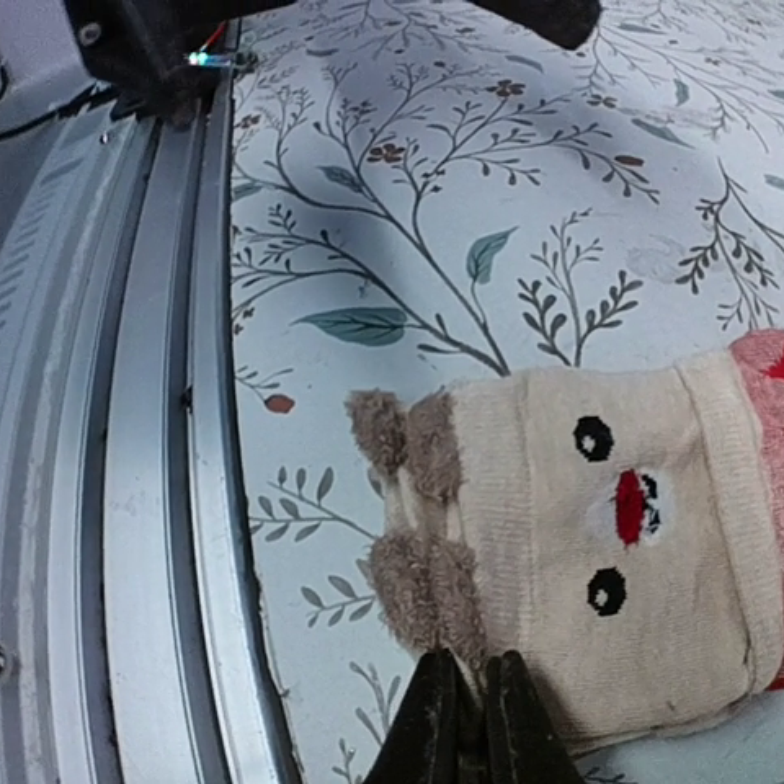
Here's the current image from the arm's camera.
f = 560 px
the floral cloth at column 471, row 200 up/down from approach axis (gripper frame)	Up: 3 in.
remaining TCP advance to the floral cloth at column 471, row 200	5 in.
